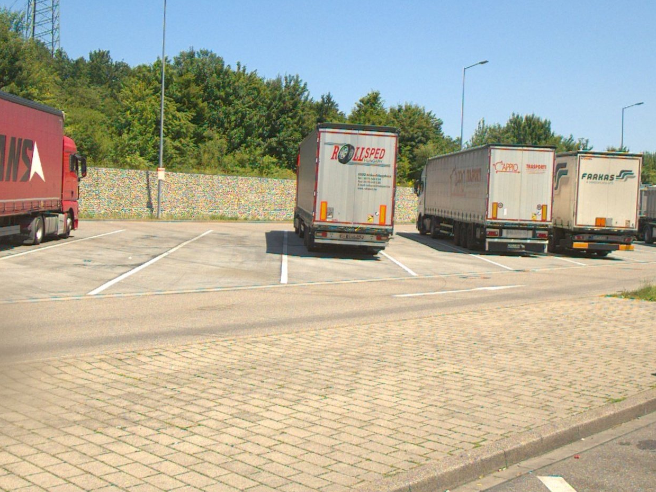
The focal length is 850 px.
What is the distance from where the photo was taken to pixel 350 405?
6.43 meters

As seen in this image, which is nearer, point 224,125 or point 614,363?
point 614,363

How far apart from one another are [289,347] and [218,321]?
9.81ft

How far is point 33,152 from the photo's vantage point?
2450 cm

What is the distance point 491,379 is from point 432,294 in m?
9.15

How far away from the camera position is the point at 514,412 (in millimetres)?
6499

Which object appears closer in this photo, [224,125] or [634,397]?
[634,397]

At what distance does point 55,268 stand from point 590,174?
21792 millimetres

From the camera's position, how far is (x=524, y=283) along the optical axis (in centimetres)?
2026

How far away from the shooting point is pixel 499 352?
904cm

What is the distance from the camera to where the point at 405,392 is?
23.0 feet

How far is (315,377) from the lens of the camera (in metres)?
7.49

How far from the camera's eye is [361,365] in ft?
26.2

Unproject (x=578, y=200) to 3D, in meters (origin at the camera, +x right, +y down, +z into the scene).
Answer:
(9.71, -1.66, 33.45)

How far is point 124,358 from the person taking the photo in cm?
779

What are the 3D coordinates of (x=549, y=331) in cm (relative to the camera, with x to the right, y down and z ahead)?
(274, 101, 1070)

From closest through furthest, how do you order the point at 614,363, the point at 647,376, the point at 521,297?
the point at 647,376, the point at 614,363, the point at 521,297

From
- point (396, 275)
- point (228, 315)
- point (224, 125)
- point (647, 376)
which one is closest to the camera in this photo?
point (647, 376)

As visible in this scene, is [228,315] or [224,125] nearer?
[228,315]

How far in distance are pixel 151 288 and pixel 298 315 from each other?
532cm

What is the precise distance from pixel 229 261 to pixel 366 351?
15.2 metres

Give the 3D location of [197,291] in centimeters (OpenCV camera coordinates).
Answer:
(-257, 85, 1673)

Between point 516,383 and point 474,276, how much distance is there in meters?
15.1
